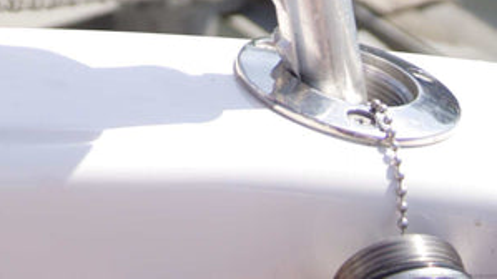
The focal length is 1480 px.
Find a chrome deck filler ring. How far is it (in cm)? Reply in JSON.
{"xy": [349, 118], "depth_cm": 52.6}
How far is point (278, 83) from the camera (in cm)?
54.6
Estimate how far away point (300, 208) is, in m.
0.50
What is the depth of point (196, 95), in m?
0.54
